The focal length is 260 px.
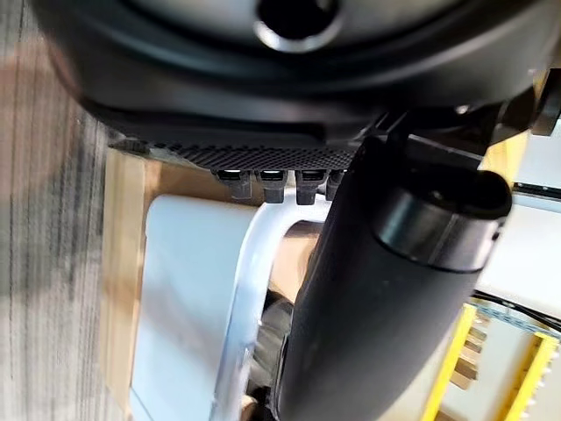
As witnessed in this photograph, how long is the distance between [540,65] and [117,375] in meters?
0.772

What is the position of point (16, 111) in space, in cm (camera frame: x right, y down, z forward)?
(-42.8, -16.9, 40.2)

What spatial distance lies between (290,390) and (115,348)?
669mm

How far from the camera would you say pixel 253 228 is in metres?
0.267

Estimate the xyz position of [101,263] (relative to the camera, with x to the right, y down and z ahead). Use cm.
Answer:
(-39.5, 8.8, 54.8)

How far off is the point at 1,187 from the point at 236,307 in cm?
45.0

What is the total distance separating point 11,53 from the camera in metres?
0.380

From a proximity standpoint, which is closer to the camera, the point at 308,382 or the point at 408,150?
the point at 408,150

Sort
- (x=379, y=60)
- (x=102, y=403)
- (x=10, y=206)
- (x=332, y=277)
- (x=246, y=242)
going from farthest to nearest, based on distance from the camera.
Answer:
(x=102, y=403) → (x=10, y=206) → (x=246, y=242) → (x=332, y=277) → (x=379, y=60)

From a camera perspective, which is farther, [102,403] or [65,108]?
[102,403]

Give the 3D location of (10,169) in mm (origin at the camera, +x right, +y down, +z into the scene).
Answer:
(-450, -82, 415)

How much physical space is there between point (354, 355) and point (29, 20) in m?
0.620

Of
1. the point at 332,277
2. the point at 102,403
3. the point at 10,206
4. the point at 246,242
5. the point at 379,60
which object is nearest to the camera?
the point at 379,60

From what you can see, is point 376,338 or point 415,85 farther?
point 376,338

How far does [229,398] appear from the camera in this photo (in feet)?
0.968

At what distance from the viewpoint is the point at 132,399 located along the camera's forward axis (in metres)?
0.519

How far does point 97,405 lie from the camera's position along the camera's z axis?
2.047 feet

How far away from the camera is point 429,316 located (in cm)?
6.3

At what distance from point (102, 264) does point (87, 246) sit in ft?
0.161

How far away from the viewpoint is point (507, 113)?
5.5 cm

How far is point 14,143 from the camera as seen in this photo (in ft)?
1.348

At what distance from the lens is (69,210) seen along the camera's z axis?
1.594 ft

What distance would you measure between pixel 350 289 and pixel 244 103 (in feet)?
0.159
